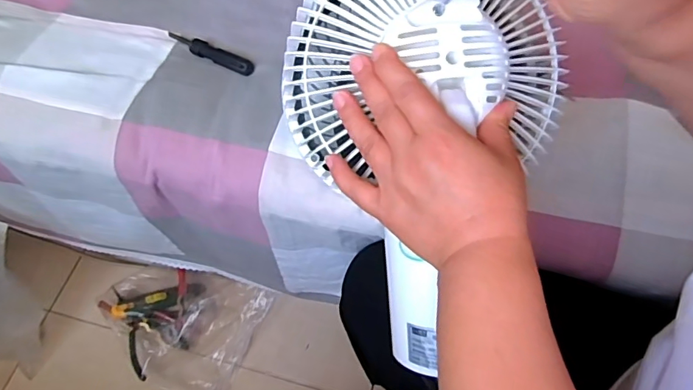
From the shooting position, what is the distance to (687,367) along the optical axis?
0.195 meters

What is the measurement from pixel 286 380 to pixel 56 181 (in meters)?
0.444

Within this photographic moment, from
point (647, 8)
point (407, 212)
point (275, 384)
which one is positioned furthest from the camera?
point (275, 384)

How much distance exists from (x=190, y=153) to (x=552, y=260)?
1.172 feet

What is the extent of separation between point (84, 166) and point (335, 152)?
0.318 m

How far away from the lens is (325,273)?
0.602 meters

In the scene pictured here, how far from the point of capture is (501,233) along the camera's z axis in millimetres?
267

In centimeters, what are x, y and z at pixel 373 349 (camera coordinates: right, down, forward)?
(2.7, 15.4, 47.7)

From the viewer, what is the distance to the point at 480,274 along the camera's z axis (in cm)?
25.8

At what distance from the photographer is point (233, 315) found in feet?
2.606

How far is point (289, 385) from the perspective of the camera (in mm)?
758

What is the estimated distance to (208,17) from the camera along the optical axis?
0.592m

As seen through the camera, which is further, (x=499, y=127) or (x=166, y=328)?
(x=166, y=328)

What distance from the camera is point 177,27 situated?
58.3 centimetres

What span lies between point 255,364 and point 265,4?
54.1 cm

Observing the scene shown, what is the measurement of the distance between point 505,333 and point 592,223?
0.226 metres

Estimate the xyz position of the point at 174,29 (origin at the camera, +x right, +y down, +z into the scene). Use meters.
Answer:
(-0.207, -0.199, 0.582)

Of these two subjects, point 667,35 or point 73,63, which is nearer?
point 667,35

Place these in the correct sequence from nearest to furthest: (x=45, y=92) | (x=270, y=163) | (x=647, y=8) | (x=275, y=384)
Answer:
(x=647, y=8)
(x=270, y=163)
(x=45, y=92)
(x=275, y=384)

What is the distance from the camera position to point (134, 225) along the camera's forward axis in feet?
1.962

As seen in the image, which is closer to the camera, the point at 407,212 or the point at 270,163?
the point at 407,212

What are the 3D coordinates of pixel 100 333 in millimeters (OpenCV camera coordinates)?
(-423, 238, 819)

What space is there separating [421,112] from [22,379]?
0.820 m
